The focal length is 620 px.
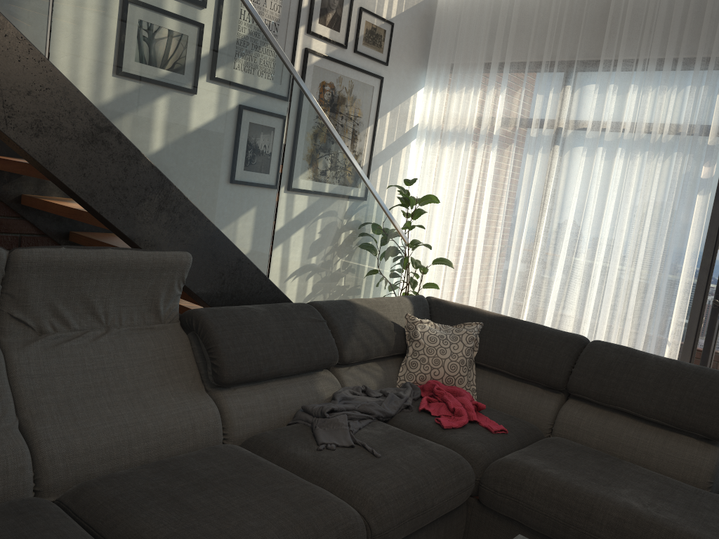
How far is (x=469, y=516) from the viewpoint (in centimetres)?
233

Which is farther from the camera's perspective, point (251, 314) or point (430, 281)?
point (430, 281)

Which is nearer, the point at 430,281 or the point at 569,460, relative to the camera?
the point at 569,460

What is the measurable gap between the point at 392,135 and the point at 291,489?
3860 mm

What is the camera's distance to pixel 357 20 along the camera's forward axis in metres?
4.64

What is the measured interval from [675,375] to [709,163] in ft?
6.27

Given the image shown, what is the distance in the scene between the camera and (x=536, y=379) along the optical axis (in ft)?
9.52

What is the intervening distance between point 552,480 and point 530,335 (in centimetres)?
99

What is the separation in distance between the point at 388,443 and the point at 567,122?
3.14 metres

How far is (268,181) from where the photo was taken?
2769mm

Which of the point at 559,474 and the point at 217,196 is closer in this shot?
the point at 559,474

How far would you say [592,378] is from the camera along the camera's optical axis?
2759mm

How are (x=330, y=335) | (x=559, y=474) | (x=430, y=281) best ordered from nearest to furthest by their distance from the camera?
(x=559, y=474) < (x=330, y=335) < (x=430, y=281)

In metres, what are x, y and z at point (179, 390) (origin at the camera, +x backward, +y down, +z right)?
(-2.17, 0.42, -0.63)

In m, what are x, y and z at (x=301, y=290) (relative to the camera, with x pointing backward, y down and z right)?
(-3.06, 0.11, -0.28)

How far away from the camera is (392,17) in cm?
493

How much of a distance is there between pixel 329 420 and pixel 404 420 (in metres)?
0.41

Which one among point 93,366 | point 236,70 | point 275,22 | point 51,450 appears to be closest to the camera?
point 51,450

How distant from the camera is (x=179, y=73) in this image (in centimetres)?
234

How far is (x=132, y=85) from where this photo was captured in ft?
7.25

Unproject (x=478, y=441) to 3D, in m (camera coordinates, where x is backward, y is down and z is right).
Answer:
(-2.40, 0.67, 0.46)

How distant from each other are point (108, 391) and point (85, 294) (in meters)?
0.33

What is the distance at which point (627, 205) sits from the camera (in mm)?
4262
